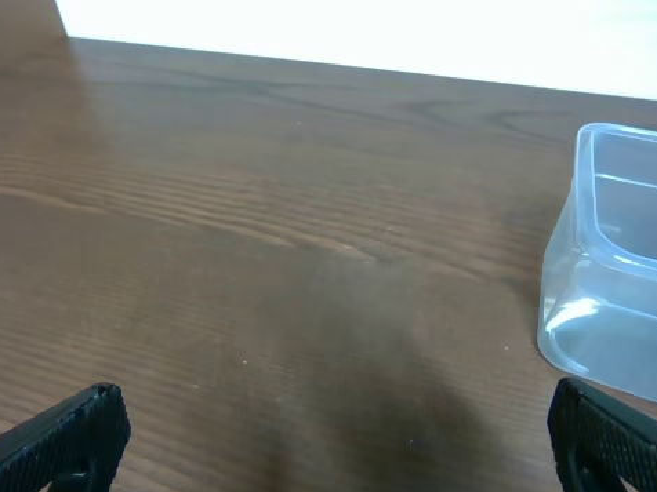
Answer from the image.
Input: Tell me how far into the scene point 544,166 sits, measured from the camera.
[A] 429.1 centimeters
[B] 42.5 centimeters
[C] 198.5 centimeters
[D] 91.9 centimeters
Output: B
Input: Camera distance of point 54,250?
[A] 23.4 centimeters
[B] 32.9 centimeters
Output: B
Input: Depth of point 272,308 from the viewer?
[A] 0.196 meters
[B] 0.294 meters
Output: B
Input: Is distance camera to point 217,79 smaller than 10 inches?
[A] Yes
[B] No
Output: B
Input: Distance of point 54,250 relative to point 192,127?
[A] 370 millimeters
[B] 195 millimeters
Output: B
